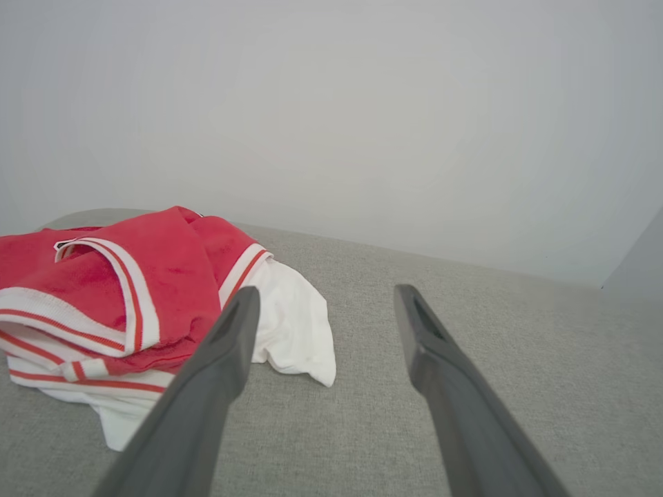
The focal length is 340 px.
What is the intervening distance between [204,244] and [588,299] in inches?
17.24

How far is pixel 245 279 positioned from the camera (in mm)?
272

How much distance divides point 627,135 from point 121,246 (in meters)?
0.75

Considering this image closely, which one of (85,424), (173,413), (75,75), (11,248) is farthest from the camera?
(75,75)

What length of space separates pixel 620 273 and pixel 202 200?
86.3cm

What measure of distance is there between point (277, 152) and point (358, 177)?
143 millimetres

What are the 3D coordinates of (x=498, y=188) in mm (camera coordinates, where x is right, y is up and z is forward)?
(295, 107, 599)

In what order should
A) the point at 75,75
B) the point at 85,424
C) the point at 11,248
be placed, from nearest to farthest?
the point at 85,424, the point at 11,248, the point at 75,75

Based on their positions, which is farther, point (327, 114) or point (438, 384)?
point (327, 114)

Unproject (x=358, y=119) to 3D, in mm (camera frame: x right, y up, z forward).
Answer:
(41, 202, 527)

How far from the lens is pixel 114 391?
19.0 centimetres

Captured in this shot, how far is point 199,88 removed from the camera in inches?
19.40

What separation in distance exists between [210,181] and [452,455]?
579 millimetres

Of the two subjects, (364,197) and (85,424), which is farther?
(364,197)

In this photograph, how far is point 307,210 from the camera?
23.94 inches

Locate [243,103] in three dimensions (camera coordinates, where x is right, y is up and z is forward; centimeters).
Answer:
(-13.4, 21.9, 50.7)

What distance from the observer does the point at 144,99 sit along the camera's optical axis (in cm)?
50.0

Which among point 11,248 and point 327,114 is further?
point 327,114

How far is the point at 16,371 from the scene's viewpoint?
20.5 centimetres

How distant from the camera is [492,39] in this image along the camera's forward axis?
0.47 m

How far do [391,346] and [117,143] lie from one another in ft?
1.75

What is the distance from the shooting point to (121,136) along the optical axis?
53.3 cm

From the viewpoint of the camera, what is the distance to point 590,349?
323 mm
